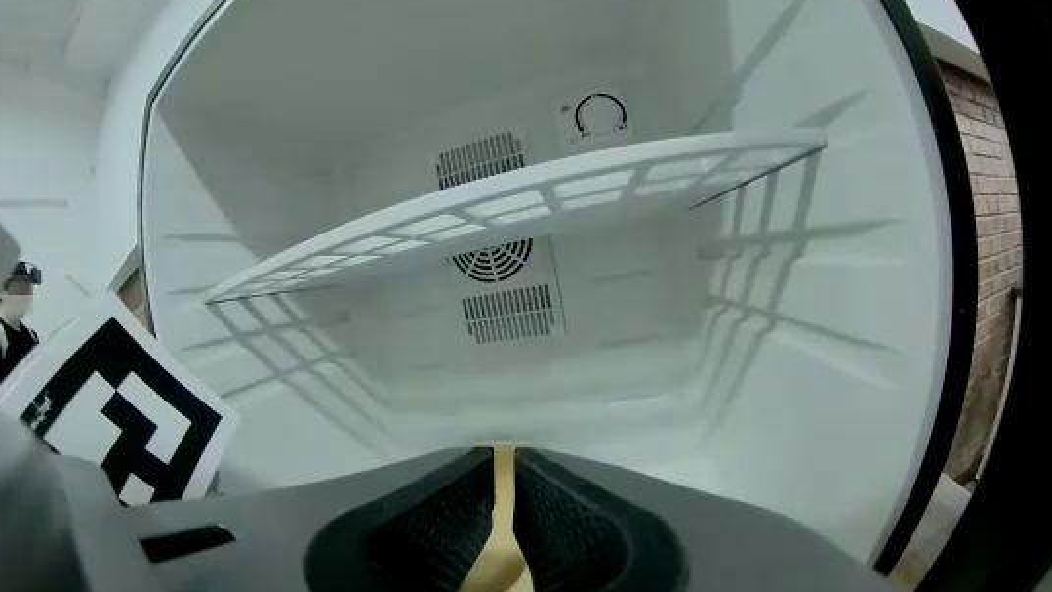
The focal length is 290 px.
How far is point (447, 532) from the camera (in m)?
0.076
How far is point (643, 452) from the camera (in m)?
0.287
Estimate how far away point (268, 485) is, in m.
0.188
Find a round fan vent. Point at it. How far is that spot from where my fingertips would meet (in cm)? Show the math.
Where the fingertips would meet: pixel (485, 445), depth: about 10.7 cm
Round fan vent: pixel (494, 264), depth: about 28.1 cm
Ahead = object depth - fingertip depth = 28.1 - 10.7 = 17.4 cm
Right of the fingertips: about -0.2 cm
Down from the fingertips: about -9.3 cm
Straight-line distance = sqrt(ahead^2 + right^2 + down^2) = sqrt(17.4^2 + (-0.2)^2 + (-9.3)^2) = 19.7 cm
